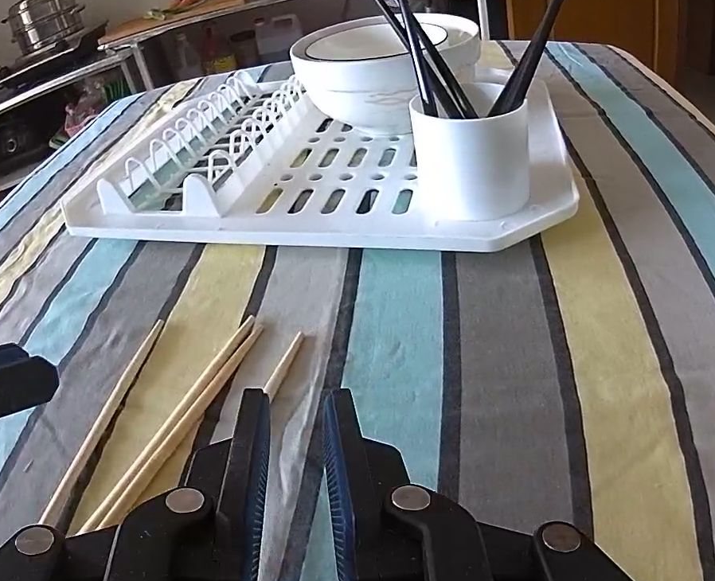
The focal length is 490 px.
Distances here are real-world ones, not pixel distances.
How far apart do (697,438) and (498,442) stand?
0.297ft

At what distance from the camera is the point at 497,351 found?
8.41 inches

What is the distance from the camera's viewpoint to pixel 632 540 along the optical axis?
5.50 inches

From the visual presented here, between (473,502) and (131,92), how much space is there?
1398mm

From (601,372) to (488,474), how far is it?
7.2 centimetres

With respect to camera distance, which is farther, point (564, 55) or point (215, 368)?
point (564, 55)

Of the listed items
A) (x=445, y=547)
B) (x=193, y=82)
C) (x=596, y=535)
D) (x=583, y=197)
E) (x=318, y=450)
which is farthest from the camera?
(x=193, y=82)

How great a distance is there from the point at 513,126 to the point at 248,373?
18.0cm

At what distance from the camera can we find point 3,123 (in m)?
1.271

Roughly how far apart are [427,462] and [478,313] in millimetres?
82

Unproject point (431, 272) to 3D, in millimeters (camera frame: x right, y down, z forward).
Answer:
(39, -9, 257)

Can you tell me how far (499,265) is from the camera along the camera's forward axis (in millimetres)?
255

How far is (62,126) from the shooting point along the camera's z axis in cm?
130.7

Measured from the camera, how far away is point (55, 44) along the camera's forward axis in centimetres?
111.5

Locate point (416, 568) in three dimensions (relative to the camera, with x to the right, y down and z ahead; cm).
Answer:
(1.0, 4.3, 6.7)

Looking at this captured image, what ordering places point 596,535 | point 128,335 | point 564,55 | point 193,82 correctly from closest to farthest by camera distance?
point 596,535 < point 128,335 < point 564,55 < point 193,82

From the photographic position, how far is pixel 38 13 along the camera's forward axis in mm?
1088

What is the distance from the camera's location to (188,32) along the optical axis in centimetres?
138.7

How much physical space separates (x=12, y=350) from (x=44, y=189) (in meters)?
0.365

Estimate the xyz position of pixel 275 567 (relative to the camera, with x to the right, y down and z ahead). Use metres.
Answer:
(-0.026, 0.098, 0.152)

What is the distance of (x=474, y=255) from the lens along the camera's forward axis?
0.863ft

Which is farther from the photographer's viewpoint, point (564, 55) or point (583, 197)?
point (564, 55)

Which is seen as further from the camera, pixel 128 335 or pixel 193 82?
pixel 193 82
